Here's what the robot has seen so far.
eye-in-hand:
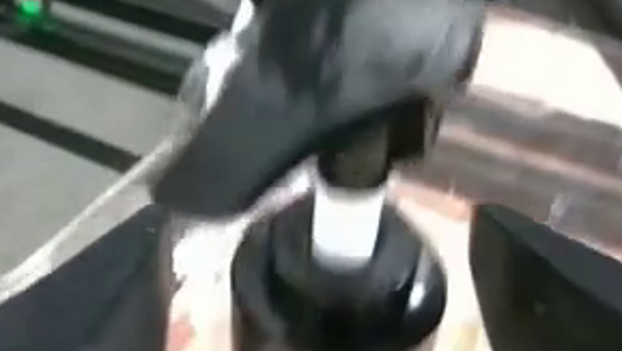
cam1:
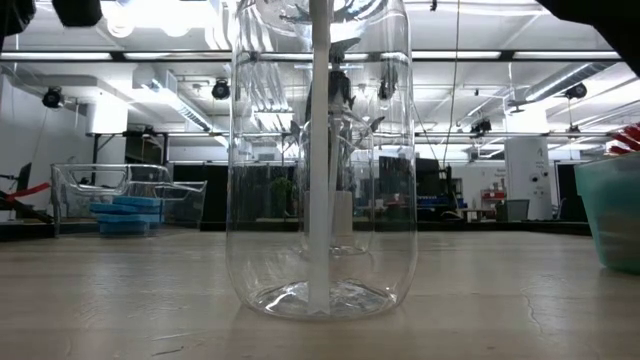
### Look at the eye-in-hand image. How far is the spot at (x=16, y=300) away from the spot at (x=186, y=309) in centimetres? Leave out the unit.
21.3

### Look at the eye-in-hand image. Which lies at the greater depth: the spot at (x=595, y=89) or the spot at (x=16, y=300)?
spot at (x=595, y=89)

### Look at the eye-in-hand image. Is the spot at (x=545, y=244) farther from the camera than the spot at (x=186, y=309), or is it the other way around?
spot at (x=186, y=309)

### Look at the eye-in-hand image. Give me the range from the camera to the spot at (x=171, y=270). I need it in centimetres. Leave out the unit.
10.3

